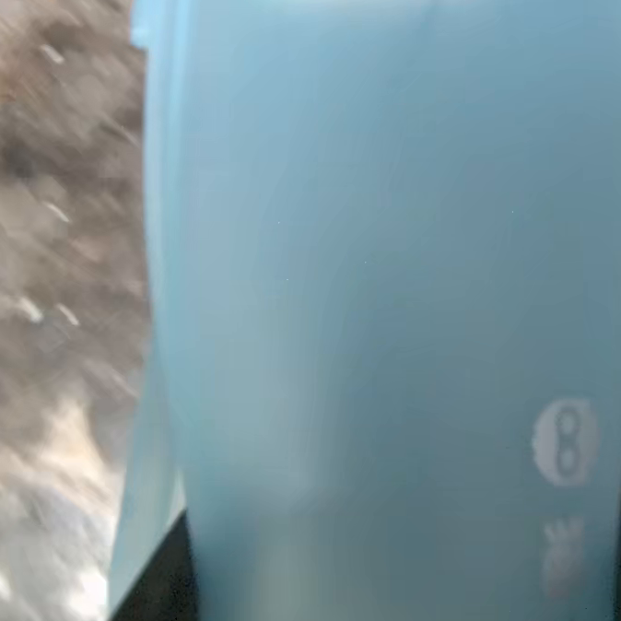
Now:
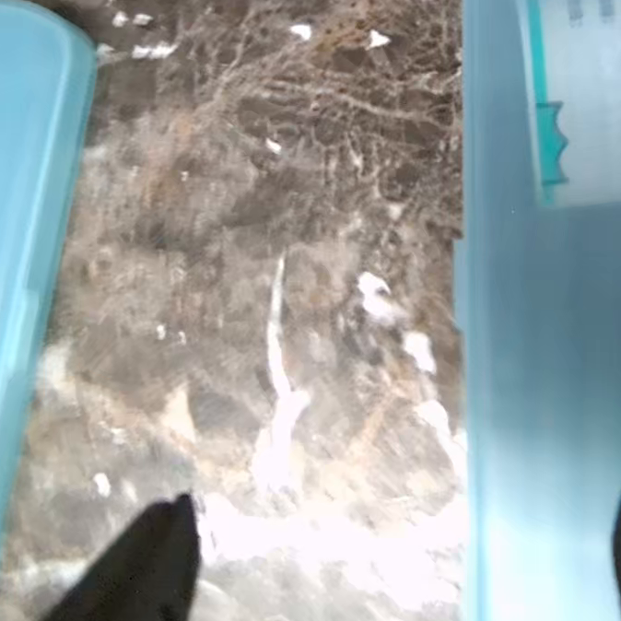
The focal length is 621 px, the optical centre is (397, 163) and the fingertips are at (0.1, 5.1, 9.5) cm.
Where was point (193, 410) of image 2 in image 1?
[97, 431]
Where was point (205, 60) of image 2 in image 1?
out of view
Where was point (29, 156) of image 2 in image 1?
out of view
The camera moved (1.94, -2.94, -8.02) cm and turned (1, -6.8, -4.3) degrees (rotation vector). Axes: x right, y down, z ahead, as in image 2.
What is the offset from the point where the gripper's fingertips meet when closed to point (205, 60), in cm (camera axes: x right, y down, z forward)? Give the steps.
In image 1: out of view, so can't triangulate
Depth ≈ 23.1 cm
Right of the camera ≈ -7.2 cm
Down from the camera ≈ -3.6 cm
Offset = (right, down, depth) - fingertips = (-7.2, -3.6, 23.1) - (0.1, 5.1, 9.5) = (-7.3, -8.7, 13.6) cm
Is that point where the fingertips would close? no
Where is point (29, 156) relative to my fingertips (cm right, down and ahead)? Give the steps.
In image 1: out of view, so can't triangulate
Depth ≈ 22.0 cm
Right of the camera = (x - centre x) · depth / focal length = (29 - 397) · 22.0 / 621 = -13.0 cm
Down from the camera = (y - centre y) · depth / focal length = (156 - 163) · 22.0 / 621 = -0.2 cm
Offset = (right, down, depth) - fingertips = (-13.0, -0.2, 22.0) - (0.1, 5.1, 9.5) = (-13.1, -5.3, 12.5) cm
Is that point where the fingertips would close? no
